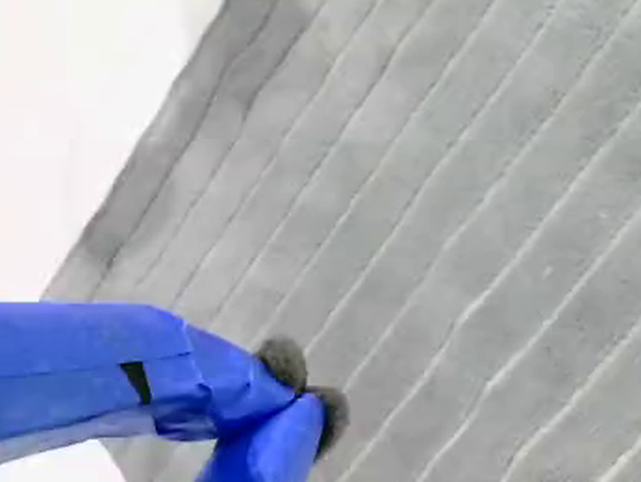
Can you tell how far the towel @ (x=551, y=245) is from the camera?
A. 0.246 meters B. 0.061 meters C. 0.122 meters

A

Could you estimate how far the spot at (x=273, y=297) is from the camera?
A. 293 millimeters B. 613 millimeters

A

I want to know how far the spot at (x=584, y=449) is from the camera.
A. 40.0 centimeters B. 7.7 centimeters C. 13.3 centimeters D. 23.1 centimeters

D

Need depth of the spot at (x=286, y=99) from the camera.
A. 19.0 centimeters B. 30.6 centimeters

B

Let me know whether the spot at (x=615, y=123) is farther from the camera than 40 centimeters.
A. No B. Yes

A

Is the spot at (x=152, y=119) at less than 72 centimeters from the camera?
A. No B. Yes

B

